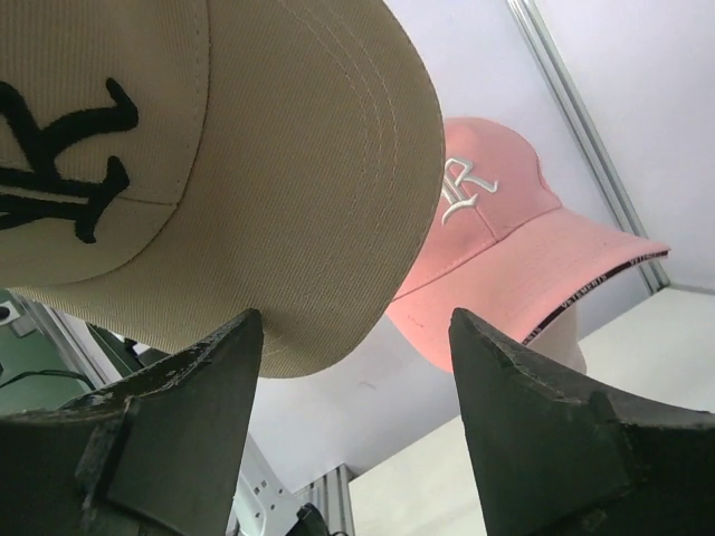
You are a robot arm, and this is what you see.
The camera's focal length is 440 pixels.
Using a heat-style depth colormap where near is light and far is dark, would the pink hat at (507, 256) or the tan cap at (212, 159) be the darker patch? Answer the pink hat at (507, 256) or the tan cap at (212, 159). the pink hat
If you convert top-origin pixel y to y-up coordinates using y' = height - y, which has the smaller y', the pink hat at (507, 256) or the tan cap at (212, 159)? the pink hat
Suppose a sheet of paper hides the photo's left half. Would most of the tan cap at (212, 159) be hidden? yes
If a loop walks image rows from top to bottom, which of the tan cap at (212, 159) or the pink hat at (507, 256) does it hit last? the pink hat
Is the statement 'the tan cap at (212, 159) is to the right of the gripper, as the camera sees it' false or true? false
